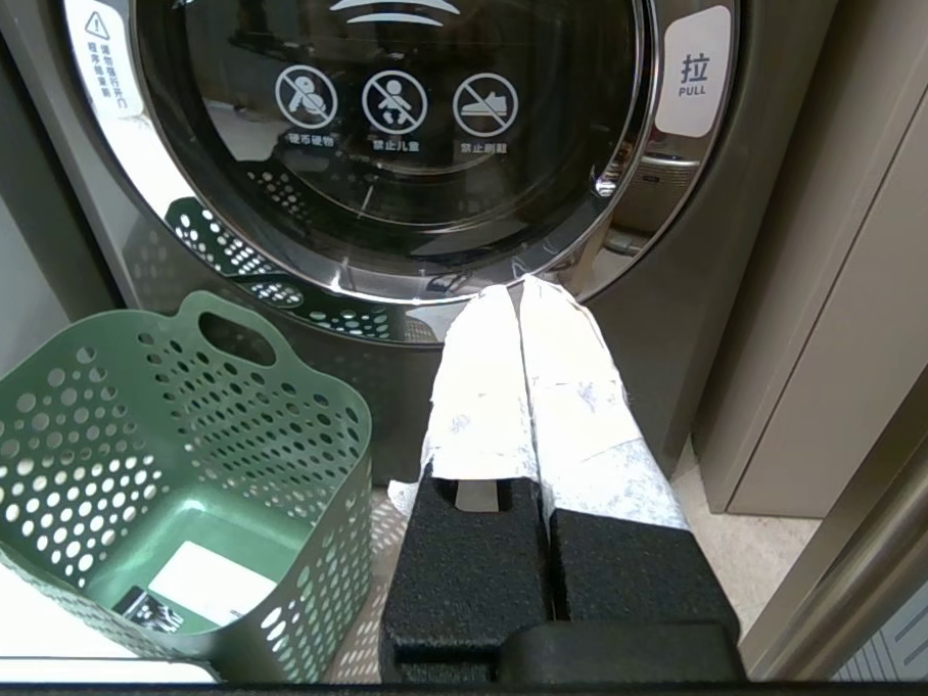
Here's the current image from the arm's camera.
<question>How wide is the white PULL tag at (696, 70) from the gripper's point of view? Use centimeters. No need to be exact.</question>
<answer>5cm</answer>
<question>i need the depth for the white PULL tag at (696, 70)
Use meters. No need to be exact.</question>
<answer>0.51m</answer>
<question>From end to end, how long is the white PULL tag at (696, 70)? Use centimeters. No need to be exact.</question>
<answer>10cm</answer>
